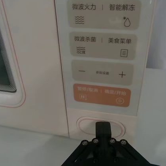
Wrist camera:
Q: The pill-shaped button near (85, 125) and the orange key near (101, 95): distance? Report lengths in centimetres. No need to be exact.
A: 5 cm.
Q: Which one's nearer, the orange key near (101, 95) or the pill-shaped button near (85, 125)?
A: The orange key.
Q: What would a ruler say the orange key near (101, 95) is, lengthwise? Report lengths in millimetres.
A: 59 mm.
